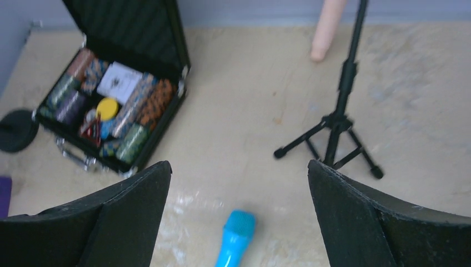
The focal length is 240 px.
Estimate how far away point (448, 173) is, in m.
0.356
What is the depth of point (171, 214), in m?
0.427
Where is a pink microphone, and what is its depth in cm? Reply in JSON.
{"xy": [326, 19], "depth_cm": 39.1}
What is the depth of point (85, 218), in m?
0.069
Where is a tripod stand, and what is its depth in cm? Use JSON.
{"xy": [336, 122], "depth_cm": 31.8}
